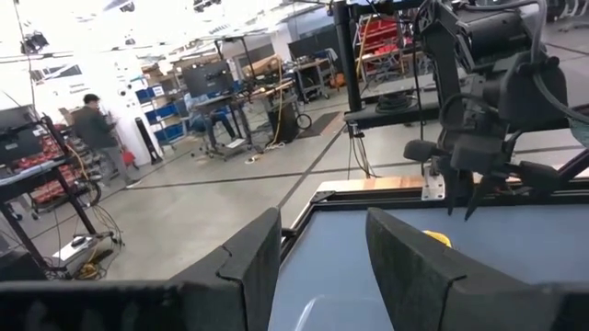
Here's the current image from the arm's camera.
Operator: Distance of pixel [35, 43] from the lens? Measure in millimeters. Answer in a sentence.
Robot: Looking through the camera, pixel [35, 43] is about 4557 millimeters away.
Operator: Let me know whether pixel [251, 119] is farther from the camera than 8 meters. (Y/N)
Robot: N
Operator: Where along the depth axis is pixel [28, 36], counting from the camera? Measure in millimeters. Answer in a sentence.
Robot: The range from the camera to pixel [28, 36] is 4496 millimeters.
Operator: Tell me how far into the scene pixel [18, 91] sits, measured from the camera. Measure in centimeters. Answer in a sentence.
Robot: Measured from the camera, pixel [18, 91] is 437.3 centimeters away.
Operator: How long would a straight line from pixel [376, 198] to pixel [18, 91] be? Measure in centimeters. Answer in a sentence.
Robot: The estimated distance from pixel [18, 91] to pixel [376, 198] is 575.2 centimeters.
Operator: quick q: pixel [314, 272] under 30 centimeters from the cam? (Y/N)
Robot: N
